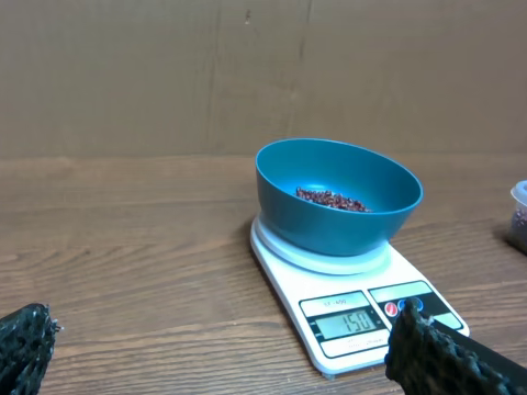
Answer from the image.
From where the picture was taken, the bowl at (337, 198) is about 43 cm away.
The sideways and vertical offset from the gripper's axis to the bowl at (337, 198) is 13 cm right and 12 cm down.
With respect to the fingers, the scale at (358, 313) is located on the right.
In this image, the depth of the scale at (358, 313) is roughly 31 cm.
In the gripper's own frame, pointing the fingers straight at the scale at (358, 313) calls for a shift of 11 cm right and 15 cm down.
